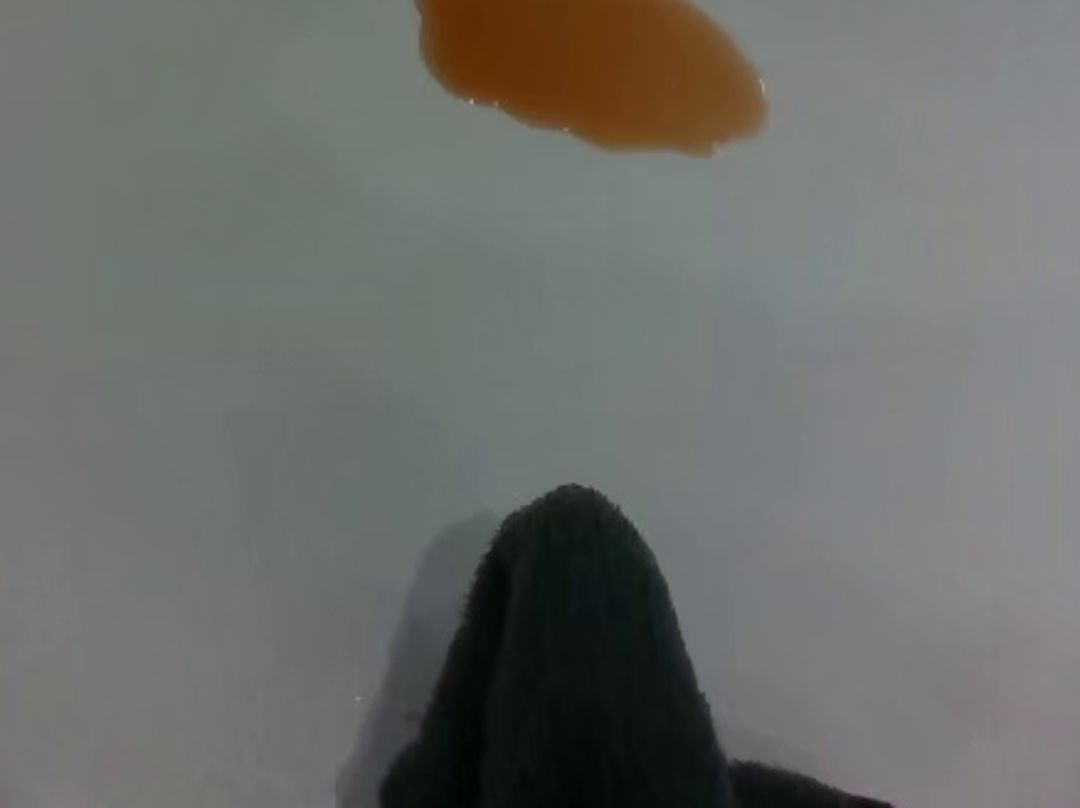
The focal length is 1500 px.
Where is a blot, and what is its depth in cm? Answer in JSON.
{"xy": [590, 52], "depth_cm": 27.3}
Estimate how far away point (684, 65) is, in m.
0.278
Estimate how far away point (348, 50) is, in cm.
25.7
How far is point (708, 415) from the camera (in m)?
0.243
